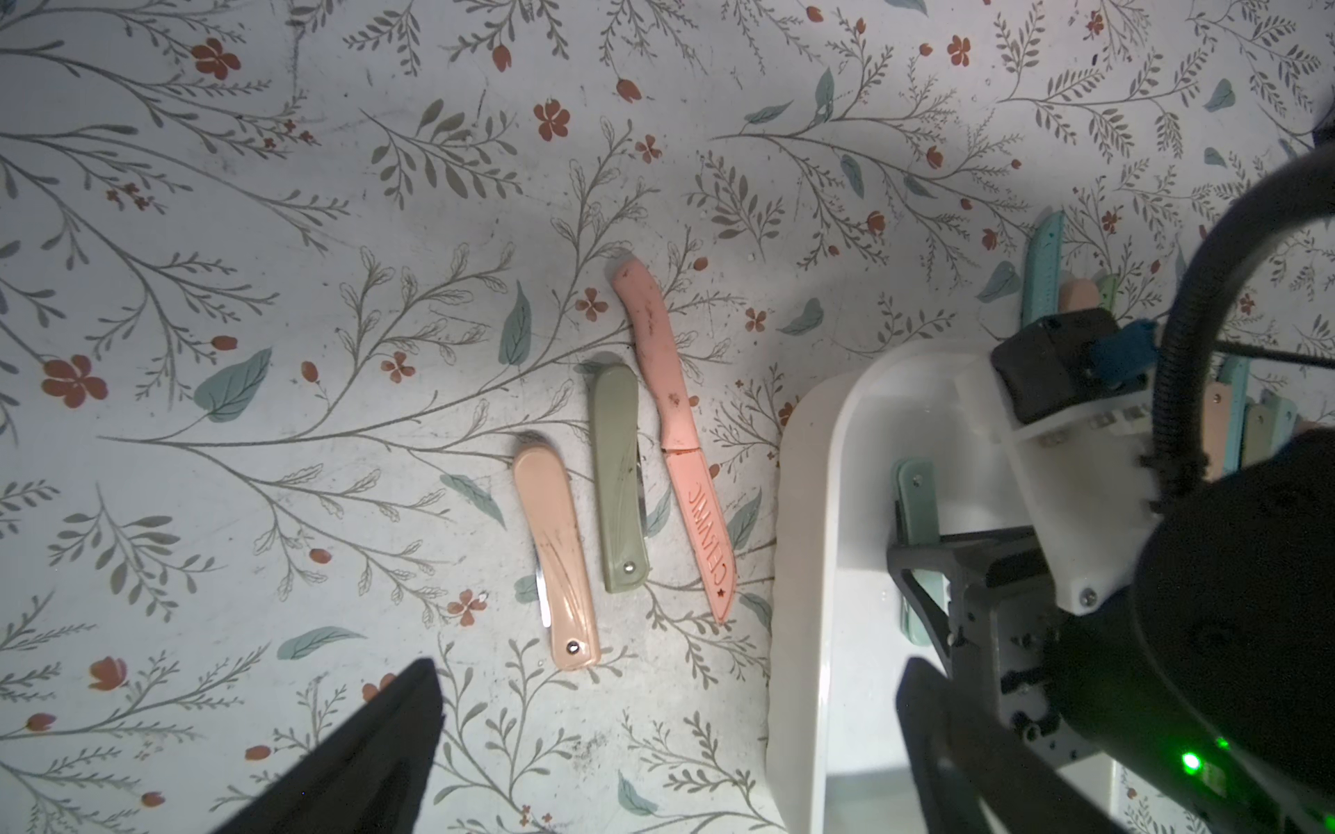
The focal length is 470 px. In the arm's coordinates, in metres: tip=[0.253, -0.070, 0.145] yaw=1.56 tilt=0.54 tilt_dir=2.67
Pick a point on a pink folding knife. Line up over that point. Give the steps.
Pink folding knife: at (557, 556)
Spot straight below the gripper: (596, 533)
Error right in the picture ≈ -0.018 m
Error up in the picture ≈ -0.007 m
Picture right, in the arm's axes = (cos(yaw), sin(yaw)) = (cos(1.56), sin(1.56)) = (0.011, 1.000)
Picture up, in the arm's axes = (-sin(yaw), cos(yaw)) = (-1.000, 0.011)
Move = error right * picture right + error up * picture up = -0.018 * (0.011, 1.000) + (-0.007) * (-1.000, 0.011) = (0.007, -0.018) m
Goal = tip + move = (0.253, -0.070) + (0.007, -0.018) = (0.260, -0.088) m
Length of the move = sqrt(0.007^2 + (-0.018)^2) = 0.019 m
Lined up before moving (within 0.02 m)? 0.019 < 0.02, so yes
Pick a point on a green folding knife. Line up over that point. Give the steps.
Green folding knife: at (617, 477)
Spot straight below the gripper: (596, 533)
Error right in the picture ≈ 0.010 m
Error up in the picture ≈ 0.025 m
Picture right, in the arm's axes = (cos(yaw), sin(yaw)) = (cos(1.56), sin(1.56)) = (0.011, 1.000)
Picture up, in the arm's axes = (-sin(yaw), cos(yaw)) = (-1.000, 0.011)
Move = error right * picture right + error up * picture up = 0.010 * (0.011, 1.000) + 0.025 * (-1.000, 0.011) = (-0.025, 0.010) m
Goal = tip + move = (0.253, -0.070) + (-0.025, 0.010) = (0.228, -0.060) m
Length of the move = sqrt((-0.025)^2 + 0.010^2) = 0.027 m
Lined up before moving (within 0.02 m)? 0.027 >= 0.02, so no
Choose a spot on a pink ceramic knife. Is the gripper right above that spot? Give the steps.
Pink ceramic knife: at (687, 447)
Spot straight below the gripper: (596, 533)
Error right in the picture ≈ 0.044 m
Error up in the picture ≈ 0.037 m
Picture right, in the arm's axes = (cos(yaw), sin(yaw)) = (cos(1.56), sin(1.56)) = (0.011, 1.000)
Picture up, in the arm's axes = (-sin(yaw), cos(yaw)) = (-1.000, 0.011)
Move = error right * picture right + error up * picture up = 0.044 * (0.011, 1.000) + 0.037 * (-1.000, 0.011) = (-0.037, 0.044) m
Goal = tip + move = (0.253, -0.070) + (-0.037, 0.044) = (0.216, -0.026) m
Length of the move = sqrt((-0.037)^2 + 0.044^2) = 0.057 m
Lined up (within 0.02 m)? 0.057 >= 0.02, so no
